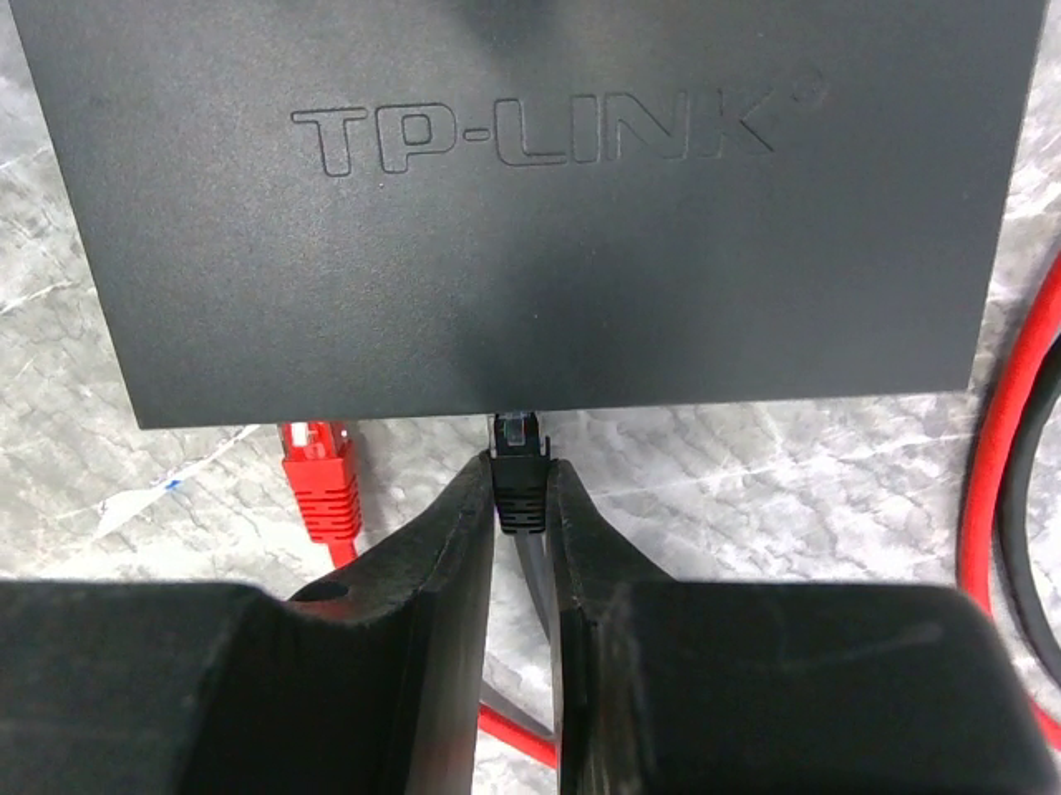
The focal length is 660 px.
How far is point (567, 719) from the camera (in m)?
0.060
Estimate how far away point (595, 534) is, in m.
0.097
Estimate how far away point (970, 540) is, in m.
0.159
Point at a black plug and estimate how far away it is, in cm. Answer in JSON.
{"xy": [518, 472], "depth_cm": 13.9}
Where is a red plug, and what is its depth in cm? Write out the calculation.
Position in the image: (320, 472)
Edges: (294, 496), (356, 490)
Size in pixels = sqrt((356 - 294)^2 + (496 - 490)^2) = 62 px
Actual size ≈ 1.3 cm
Distance = focal length * actual size / size in pixels = 660 * 1.3 / 62 = 13.8 cm
